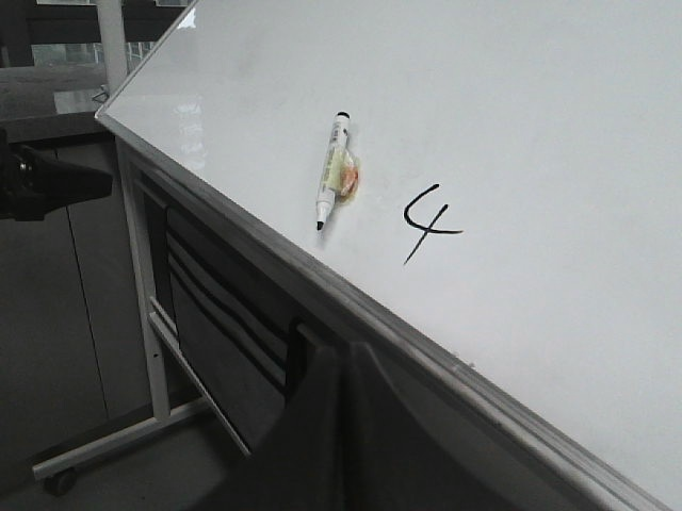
Q1. Say the depth of the point at [250, 256]. [centimeters] Return JSON.
A1. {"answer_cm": 56.0}

Q2. For my depth test, please say which of the point at [97, 289] and the point at [191, 153] is the farther object. Return JSON.
A2. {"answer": "point at [97, 289]"}

Q3. Which of these two is further from the camera: the point at [470, 178], the point at [283, 458]? Return JSON.
A3. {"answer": "point at [470, 178]"}

Q4. For this image, is the camera closer to the point at [180, 358] or not, when compared with the point at [200, 176]? Return JSON.
A4. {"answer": false}

